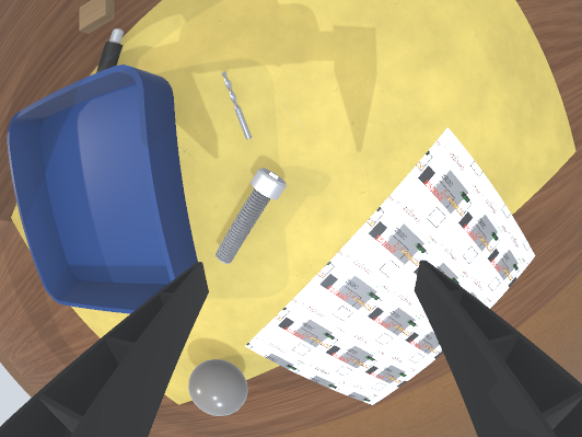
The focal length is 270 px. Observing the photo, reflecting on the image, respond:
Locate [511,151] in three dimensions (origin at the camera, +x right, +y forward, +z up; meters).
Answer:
(0.216, 0.200, 0.066)

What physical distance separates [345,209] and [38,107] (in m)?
0.296

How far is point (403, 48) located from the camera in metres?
0.179

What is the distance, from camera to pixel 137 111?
0.648ft

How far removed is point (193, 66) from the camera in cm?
18.9

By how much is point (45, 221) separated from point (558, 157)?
0.583 m

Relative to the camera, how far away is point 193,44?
0.183 m

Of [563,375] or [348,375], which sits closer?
[563,375]

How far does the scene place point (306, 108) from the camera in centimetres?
19.9

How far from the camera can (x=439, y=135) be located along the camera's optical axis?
0.659 ft

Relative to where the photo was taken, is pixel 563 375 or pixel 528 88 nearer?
pixel 563 375

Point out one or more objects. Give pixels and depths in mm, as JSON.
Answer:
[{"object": "ball", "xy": [218, 387], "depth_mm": 230}, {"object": "tray", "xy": [103, 190], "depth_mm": 220}, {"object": "block", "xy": [96, 12], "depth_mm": 157}, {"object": "plug", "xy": [111, 50], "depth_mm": 168}, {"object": "bolt", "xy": [251, 213], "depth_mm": 208}]

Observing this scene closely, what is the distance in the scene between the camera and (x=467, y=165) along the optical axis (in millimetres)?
208

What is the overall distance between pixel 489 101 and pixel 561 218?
198 millimetres

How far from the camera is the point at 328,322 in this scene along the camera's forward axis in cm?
26.1

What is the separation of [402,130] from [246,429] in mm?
466

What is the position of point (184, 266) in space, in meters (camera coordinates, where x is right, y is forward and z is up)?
(-0.089, 0.212, -0.040)
